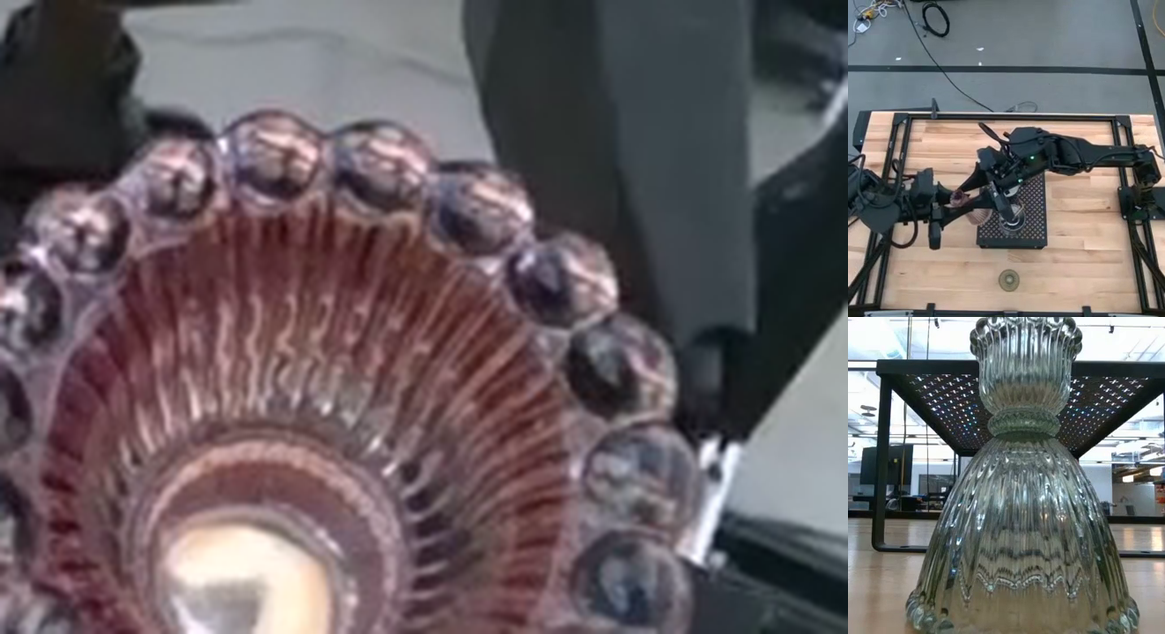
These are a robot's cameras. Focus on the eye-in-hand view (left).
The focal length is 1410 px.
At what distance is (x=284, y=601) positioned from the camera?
0.08m

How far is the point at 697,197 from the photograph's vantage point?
0.09 m

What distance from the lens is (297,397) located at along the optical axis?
0.08 m

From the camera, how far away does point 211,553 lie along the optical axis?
7.9 cm

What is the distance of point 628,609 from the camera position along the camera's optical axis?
7.5 cm

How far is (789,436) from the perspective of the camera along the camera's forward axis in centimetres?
285.1

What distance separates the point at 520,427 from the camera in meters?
0.08

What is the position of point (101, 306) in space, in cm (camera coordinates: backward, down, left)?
(-7.6, -0.1, 1.8)

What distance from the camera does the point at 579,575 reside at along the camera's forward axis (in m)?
0.07

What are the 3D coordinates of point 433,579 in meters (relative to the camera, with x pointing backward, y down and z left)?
(-0.078, 0.014, 0.000)

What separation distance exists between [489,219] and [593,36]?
0.085 ft

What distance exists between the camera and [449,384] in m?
0.08

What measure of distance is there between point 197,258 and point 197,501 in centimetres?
1.4

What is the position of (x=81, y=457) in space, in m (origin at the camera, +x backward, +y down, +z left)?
(-0.076, 0.008, 0.019)
